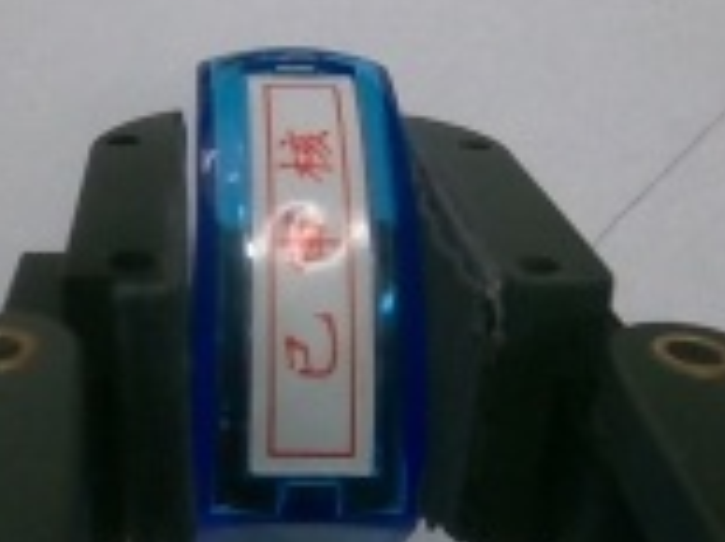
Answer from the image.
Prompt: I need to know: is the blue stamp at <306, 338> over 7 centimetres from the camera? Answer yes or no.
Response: Yes

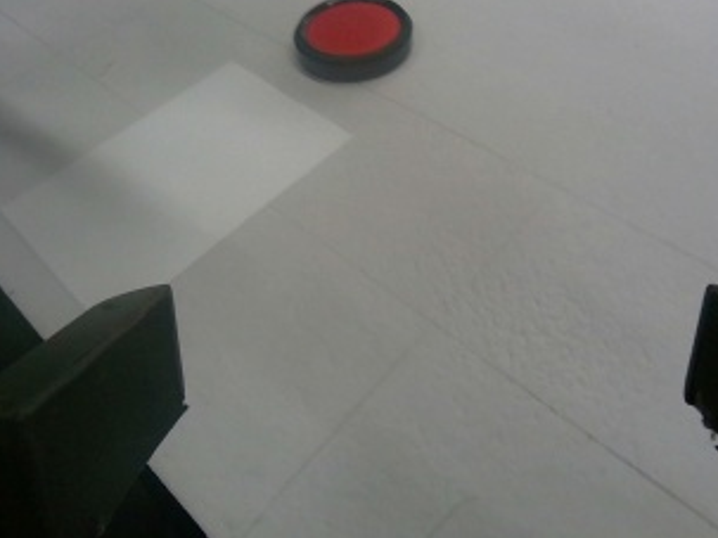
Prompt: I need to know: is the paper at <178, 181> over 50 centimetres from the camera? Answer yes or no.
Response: No

